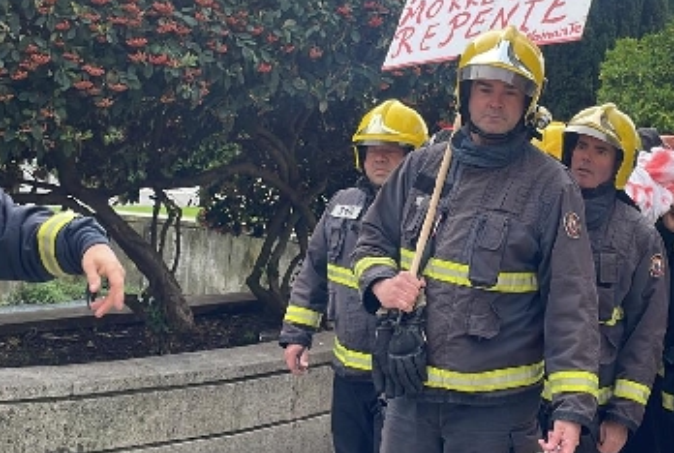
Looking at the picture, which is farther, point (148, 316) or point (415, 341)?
point (148, 316)

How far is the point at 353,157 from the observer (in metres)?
7.68

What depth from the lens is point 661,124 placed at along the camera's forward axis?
24.1 metres

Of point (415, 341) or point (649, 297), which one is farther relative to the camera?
point (649, 297)

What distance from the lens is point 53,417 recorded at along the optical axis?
17.6 feet

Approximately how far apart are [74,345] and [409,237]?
3585 mm

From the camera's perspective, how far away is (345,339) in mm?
4783

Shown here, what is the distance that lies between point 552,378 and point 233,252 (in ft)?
22.8

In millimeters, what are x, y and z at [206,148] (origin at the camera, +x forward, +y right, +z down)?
(7117, -816, -489)

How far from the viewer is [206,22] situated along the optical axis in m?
5.98

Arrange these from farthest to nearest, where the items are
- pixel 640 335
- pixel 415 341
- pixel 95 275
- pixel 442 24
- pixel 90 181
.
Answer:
pixel 90 181 > pixel 442 24 > pixel 640 335 > pixel 415 341 > pixel 95 275

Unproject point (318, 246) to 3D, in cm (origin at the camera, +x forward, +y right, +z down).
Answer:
(511, -8, 9)

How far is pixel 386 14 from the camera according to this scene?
6.95m

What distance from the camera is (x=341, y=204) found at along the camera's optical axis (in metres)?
5.09

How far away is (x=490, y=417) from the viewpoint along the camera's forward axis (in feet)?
12.1

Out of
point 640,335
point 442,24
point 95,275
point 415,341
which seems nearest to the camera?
point 95,275

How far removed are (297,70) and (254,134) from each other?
64 cm

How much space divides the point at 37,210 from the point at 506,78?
5.28 feet

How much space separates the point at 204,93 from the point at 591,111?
6.85ft

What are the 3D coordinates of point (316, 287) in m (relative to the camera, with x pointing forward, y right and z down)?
(5.08, -0.09, 0.27)

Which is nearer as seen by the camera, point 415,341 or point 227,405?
point 415,341

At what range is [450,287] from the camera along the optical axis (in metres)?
3.74

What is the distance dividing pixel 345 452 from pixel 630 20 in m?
20.9
